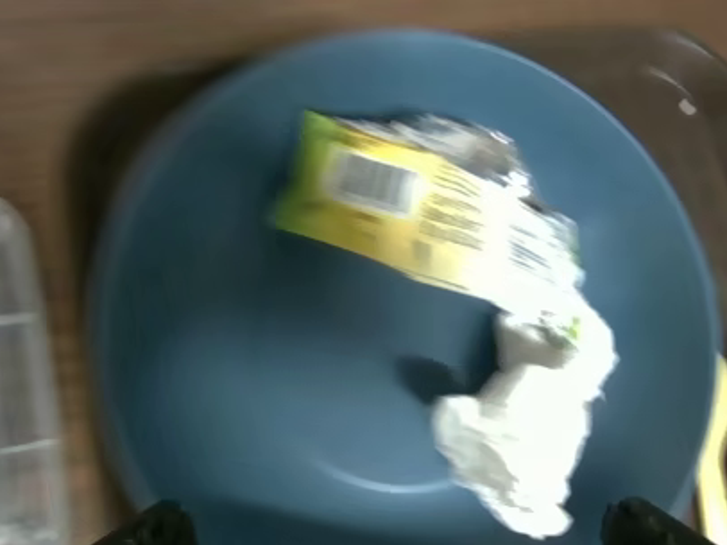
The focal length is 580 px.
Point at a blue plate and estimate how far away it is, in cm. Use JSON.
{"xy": [276, 350], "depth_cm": 21.8}
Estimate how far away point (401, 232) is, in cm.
19.6
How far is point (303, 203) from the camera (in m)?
0.207
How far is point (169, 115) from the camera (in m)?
0.231
